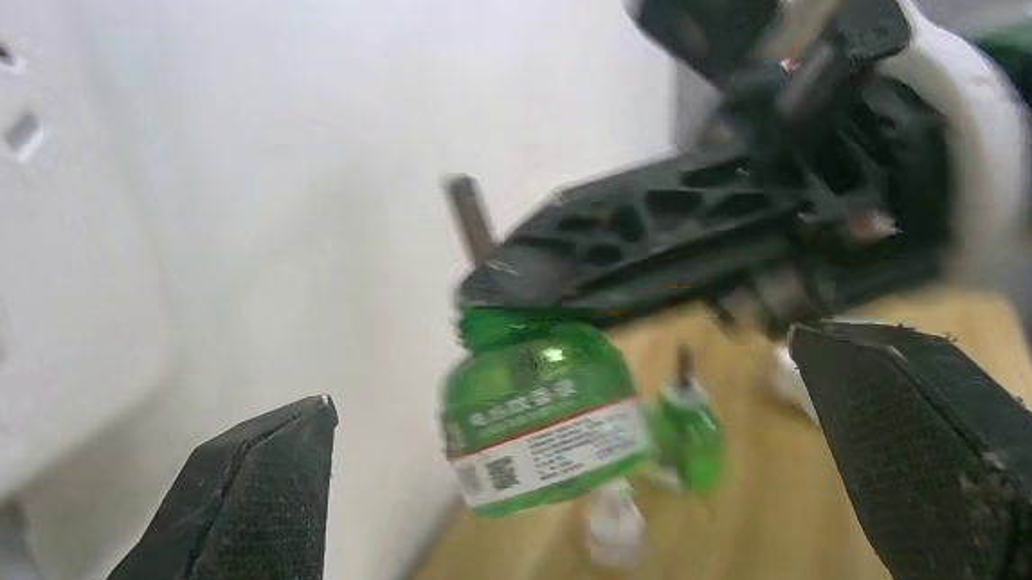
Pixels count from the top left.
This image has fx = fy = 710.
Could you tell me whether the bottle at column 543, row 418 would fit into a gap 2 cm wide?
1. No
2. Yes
1

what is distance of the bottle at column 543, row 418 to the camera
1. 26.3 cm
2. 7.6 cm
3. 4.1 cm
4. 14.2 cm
4

